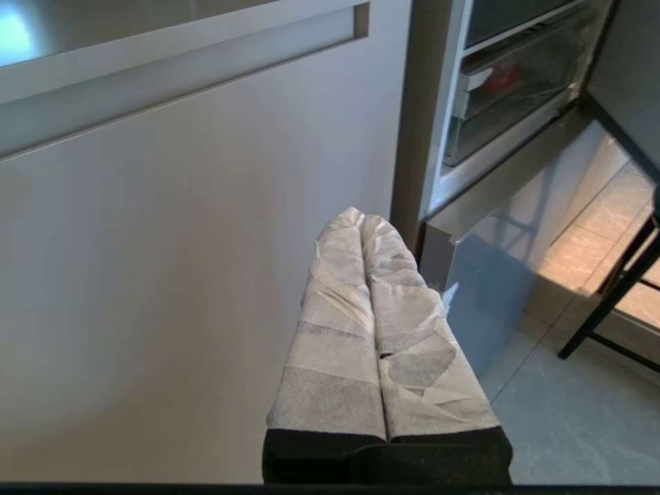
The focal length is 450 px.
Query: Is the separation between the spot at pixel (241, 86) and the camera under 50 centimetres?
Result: yes
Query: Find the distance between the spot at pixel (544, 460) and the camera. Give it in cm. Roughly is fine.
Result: The spot at pixel (544, 460) sits about 121 centimetres away.
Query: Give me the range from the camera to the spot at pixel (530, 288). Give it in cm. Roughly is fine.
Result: That's 128 centimetres.
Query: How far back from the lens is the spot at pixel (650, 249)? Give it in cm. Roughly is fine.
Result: Depth: 115 centimetres.
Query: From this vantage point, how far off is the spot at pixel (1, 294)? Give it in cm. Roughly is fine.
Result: Around 31 centimetres.
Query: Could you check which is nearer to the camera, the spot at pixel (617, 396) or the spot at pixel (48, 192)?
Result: the spot at pixel (48, 192)
